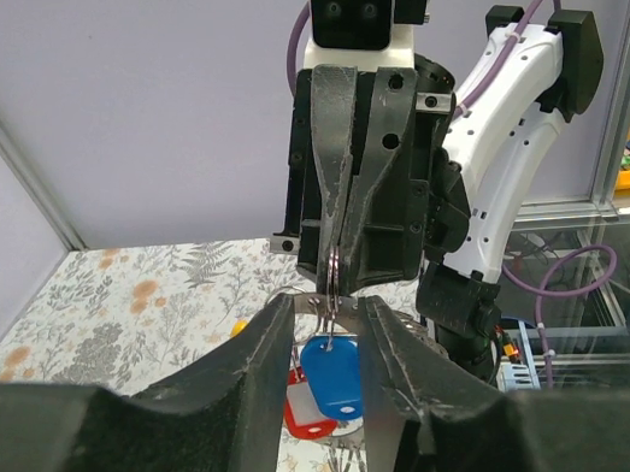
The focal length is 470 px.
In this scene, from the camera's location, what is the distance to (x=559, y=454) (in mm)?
30

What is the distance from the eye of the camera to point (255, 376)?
0.274 feet

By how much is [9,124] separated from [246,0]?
0.504 m

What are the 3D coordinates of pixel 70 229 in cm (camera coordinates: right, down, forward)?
(-50.6, -1.3, 98.6)

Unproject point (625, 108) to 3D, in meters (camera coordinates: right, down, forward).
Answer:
(0.450, -0.184, 0.659)

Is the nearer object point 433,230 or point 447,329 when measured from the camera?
point 433,230

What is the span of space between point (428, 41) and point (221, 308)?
51.2 cm

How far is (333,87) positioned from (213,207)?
72.2 centimetres

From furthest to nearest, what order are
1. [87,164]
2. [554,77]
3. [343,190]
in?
[87,164]
[554,77]
[343,190]

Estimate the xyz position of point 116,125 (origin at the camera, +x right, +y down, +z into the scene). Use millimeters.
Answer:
(-344, -191, 828)

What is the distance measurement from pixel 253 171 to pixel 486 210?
46.8 centimetres

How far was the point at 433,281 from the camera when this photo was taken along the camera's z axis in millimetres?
522

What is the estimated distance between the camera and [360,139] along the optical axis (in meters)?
0.210

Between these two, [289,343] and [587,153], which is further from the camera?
[587,153]

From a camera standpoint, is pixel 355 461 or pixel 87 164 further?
pixel 87 164

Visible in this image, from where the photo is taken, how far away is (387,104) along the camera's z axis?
0.212 meters

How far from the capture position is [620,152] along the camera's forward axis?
2.305 ft

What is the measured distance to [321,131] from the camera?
20.9 cm

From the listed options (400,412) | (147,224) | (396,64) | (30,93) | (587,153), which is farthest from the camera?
(147,224)

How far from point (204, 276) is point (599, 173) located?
2.234ft

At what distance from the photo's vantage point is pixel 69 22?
724 mm

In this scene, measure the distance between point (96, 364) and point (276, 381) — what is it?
0.717 meters

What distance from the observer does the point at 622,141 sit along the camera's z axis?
692 mm
